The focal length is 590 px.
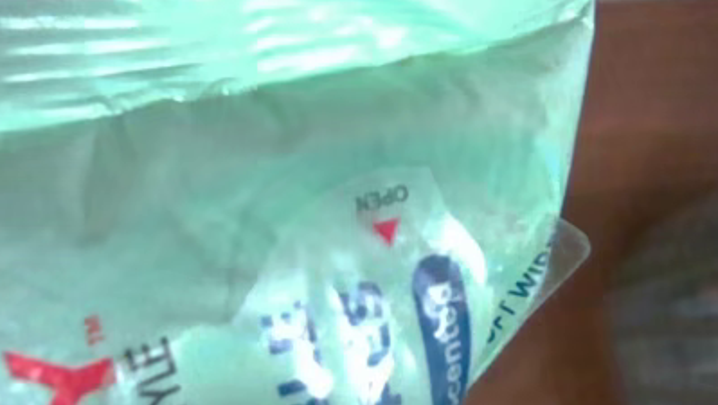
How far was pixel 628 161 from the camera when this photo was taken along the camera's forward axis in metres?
0.432

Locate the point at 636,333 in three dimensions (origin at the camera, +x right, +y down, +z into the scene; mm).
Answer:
(178, 85, 382)

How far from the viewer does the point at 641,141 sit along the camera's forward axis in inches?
17.23

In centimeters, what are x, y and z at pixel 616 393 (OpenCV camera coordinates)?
(16.8, 12.6, 38.6)

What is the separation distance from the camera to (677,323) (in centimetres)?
35.6

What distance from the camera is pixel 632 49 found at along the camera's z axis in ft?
1.499

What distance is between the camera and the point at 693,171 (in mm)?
437

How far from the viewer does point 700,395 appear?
1.103ft

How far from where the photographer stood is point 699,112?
45.0cm

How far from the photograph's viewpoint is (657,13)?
18.45 inches

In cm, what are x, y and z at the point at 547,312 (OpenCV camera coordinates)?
(12.5, 7.4, 39.4)

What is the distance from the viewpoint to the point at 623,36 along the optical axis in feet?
1.506
